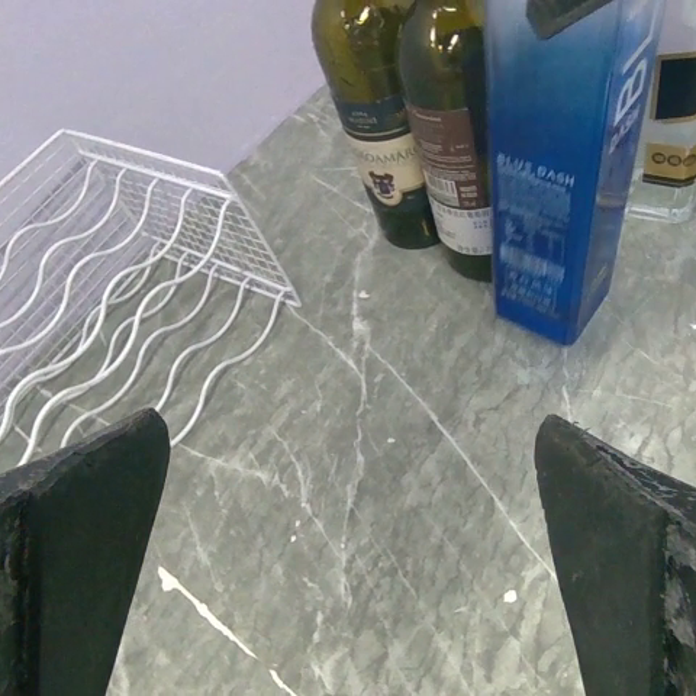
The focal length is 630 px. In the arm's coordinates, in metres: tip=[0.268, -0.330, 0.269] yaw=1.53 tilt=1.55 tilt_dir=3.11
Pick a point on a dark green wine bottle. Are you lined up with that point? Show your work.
Dark green wine bottle: pixel (357, 87)
Spot straight below the gripper: (481, 662)
Offset right in the image ≈ -0.032 m
Offset up in the image ≈ 0.319 m
Image right, in the arm's axes = (cos(yaw), sin(yaw)) = (cos(1.53), sin(1.53)) = (0.041, 0.999)
Image up, in the arm's axes = (-sin(yaw), cos(yaw)) = (-0.999, 0.041)
Move = offset right × image right + offset up × image up = -0.032 × (0.041, 0.999) + 0.319 × (-0.999, 0.041) = (-0.320, -0.019) m
Goal = tip + move = (0.268, -0.330) + (-0.320, -0.019) = (-0.052, -0.349) m
Distance to move = √((-0.320)² + (-0.019)²) = 0.321 m
Lined up (within 0.02 m)? 0.321 ≥ 0.02, so no
